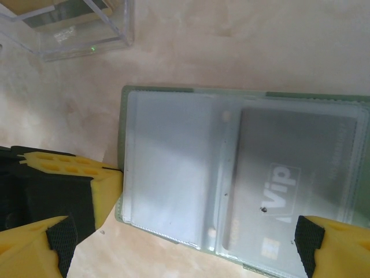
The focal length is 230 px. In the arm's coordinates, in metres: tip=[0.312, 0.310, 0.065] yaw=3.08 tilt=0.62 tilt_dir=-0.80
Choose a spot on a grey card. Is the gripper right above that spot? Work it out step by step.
Grey card: pixel (300, 151)
Going straight down, the gripper lands at: (222, 197)
Error right in the picture ~ 0.041 m
Error up in the picture ~ 0.030 m
Picture right, in the arm's axes = (cos(yaw), sin(yaw)) = (cos(3.08), sin(3.08)) = (-0.998, 0.062)
Picture up, in the arm's axes = (-sin(yaw), cos(yaw)) = (-0.062, -0.998)
Move = error right * picture right + error up * picture up = 0.041 * (-0.998, 0.062) + 0.030 * (-0.062, -0.998) = (-0.043, -0.027) m
New position = tip + move = (0.312, 0.310) + (-0.043, -0.027) = (0.269, 0.283) m
Length of the move = sqrt((-0.043)**2 + (-0.027)**2) = 0.051 m
Lined up (within 0.02 m)? 0.051 >= 0.02, so no
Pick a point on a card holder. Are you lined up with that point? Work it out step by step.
Card holder: pixel (123, 173)
Going straight down, the gripper lands at: (222, 197)
Error right in the picture ~ -0.078 m
Error up in the picture ~ 0.007 m
Picture right, in the arm's axes = (cos(yaw), sin(yaw)) = (cos(3.08), sin(3.08)) = (-0.998, 0.062)
Picture up, in the arm's axes = (-sin(yaw), cos(yaw)) = (-0.062, -0.998)
Move = error right * picture right + error up * picture up = -0.078 * (-0.998, 0.062) + 0.007 * (-0.062, -0.998) = (0.077, -0.012) m
New position = tip + move = (0.312, 0.310) + (0.077, -0.012) = (0.389, 0.298) m
Length of the move = sqrt(0.077**2 + (-0.012)**2) = 0.078 m
Lined up (within 0.02 m)? 0.078 >= 0.02, so no
